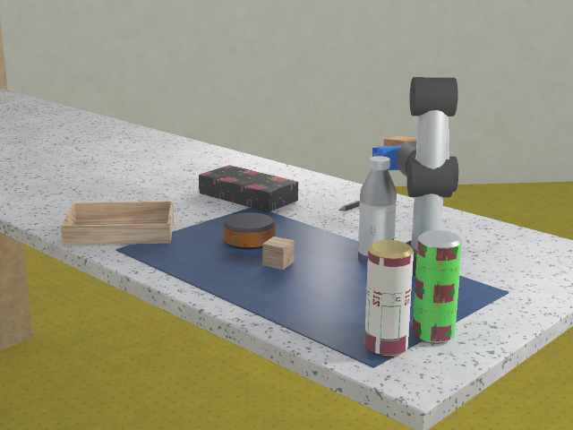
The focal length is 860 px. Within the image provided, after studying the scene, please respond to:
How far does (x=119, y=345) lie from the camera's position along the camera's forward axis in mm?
2831

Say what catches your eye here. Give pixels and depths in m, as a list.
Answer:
- can [436, 286]: 1.040 m
- tray [115, 217]: 1.487 m

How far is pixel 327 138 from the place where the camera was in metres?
4.365

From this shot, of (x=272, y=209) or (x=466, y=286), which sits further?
(x=272, y=209)

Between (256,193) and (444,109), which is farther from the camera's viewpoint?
(256,193)

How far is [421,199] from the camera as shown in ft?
4.082

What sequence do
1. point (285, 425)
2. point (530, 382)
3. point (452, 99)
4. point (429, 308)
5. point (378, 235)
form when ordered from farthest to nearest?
point (530, 382), point (285, 425), point (378, 235), point (452, 99), point (429, 308)

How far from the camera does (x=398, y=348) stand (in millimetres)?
1033

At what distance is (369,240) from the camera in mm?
1292

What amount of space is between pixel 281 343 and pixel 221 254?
0.994 feet

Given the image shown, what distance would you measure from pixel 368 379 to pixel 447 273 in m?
0.160

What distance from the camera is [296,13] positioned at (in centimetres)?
414.3

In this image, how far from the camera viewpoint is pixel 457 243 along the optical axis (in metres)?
1.032

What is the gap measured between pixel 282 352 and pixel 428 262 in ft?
0.693

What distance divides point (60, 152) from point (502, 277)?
3.500 ft

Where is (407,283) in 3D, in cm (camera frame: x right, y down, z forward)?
(14.2, 8.0, 101.0)

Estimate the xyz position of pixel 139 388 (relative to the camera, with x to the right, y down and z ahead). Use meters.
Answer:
(-0.441, 0.519, 2.577)

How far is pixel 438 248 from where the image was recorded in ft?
3.361
